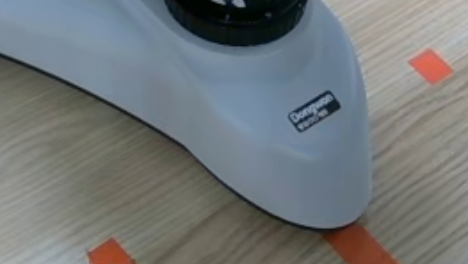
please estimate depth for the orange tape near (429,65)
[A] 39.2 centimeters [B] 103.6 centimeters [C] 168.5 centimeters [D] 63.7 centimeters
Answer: [A]
